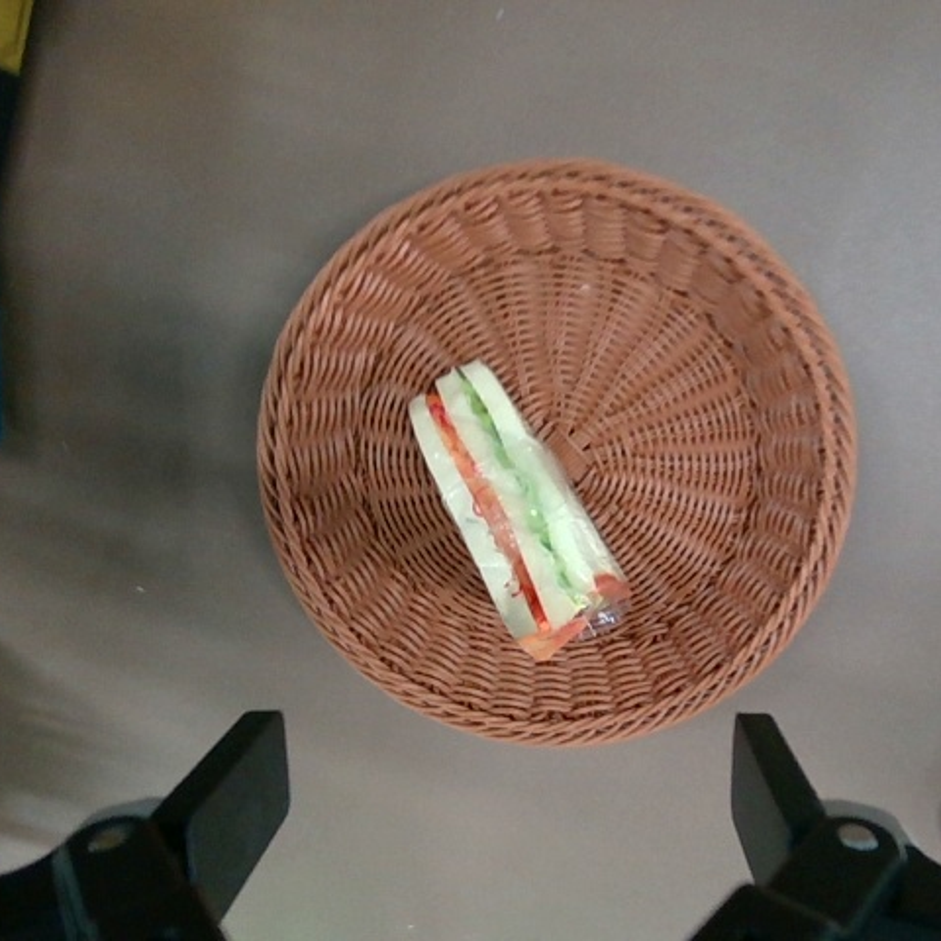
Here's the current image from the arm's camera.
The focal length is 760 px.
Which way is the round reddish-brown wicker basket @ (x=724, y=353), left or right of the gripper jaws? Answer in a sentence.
With the gripper as reference, the round reddish-brown wicker basket @ (x=724, y=353) sits to the right.
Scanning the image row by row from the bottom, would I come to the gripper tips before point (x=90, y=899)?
No.
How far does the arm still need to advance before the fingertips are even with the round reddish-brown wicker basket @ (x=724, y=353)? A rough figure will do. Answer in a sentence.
Along where the gripper points, the separation between its tips and the round reddish-brown wicker basket @ (x=724, y=353) is 25 centimetres.
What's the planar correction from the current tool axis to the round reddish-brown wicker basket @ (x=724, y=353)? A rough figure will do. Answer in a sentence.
To line the gripper up with the round reddish-brown wicker basket @ (x=724, y=353) in its own frame, it should move 9 centimetres to the right and 8 centimetres up.
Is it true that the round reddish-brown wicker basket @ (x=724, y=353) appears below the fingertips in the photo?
No.
